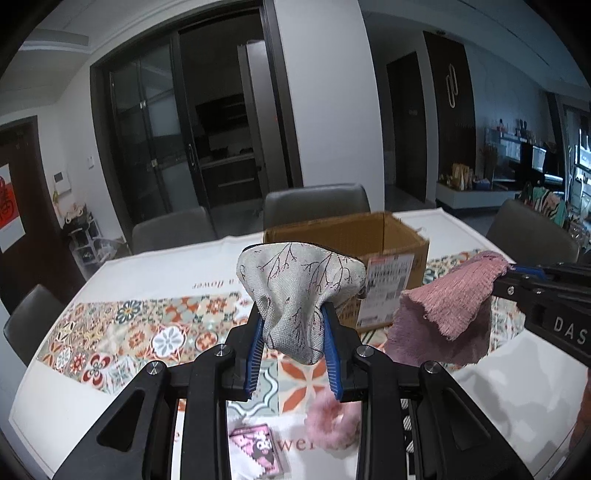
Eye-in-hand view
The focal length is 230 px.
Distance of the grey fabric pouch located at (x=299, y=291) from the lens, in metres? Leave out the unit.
0.11
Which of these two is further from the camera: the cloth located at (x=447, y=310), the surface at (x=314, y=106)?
surface at (x=314, y=106)
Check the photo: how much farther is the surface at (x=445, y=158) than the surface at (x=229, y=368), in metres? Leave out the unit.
1.97
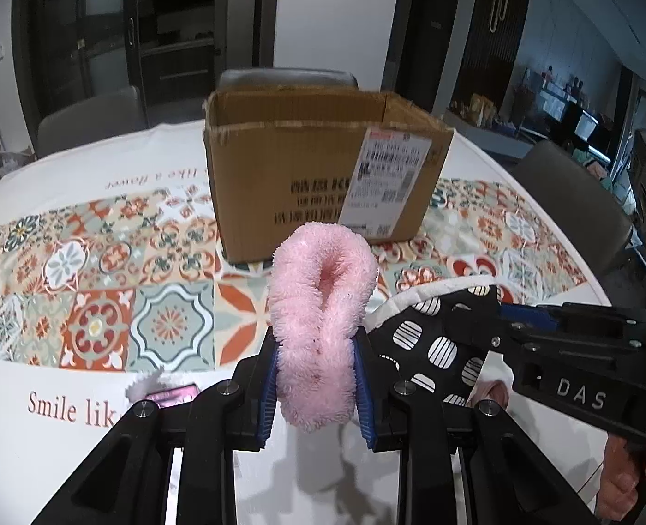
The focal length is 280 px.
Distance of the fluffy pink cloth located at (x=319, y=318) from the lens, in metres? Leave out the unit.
0.11
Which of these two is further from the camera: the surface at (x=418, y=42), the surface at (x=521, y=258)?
surface at (x=418, y=42)
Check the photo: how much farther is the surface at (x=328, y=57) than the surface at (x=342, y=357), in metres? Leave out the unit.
1.04
